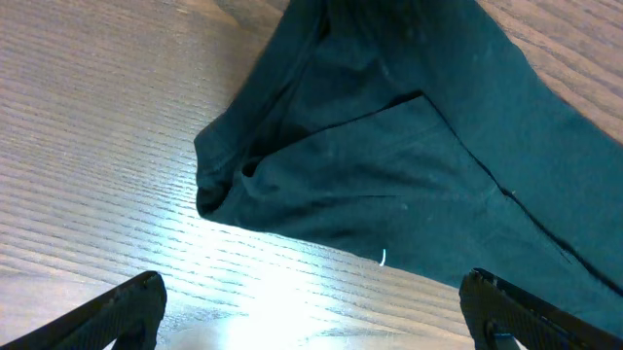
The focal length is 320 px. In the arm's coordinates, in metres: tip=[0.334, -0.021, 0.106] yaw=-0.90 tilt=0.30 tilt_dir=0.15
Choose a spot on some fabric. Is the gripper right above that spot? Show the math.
Fabric: at (394, 142)
Spot straight below the gripper: (286, 192)
Offset right in the picture ≈ 0.071 m
Offset up in the picture ≈ 0.032 m
Picture right, in the arm's axes = (cos(yaw), sin(yaw)) = (cos(-0.90), sin(-0.90)) = (0.622, -0.783)
Picture up, in the arm's axes = (-sin(yaw), cos(yaw)) = (0.783, 0.622)
Move = offset right * picture right + offset up * picture up = 0.071 * (0.622, -0.783) + 0.032 * (0.783, 0.622) = (0.069, -0.036) m
Goal = tip + move = (0.334, -0.021) + (0.069, -0.036) = (0.403, -0.057) m
Length of the move = sqrt(0.069^2 + (-0.036)^2) = 0.078 m
Lined up (within 0.02 m)? 0.078 >= 0.02, so no
